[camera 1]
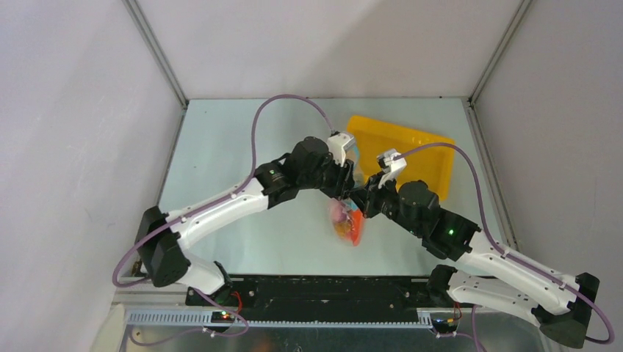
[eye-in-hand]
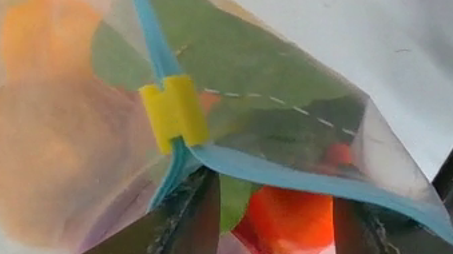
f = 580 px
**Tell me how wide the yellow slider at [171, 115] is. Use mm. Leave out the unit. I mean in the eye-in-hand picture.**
11

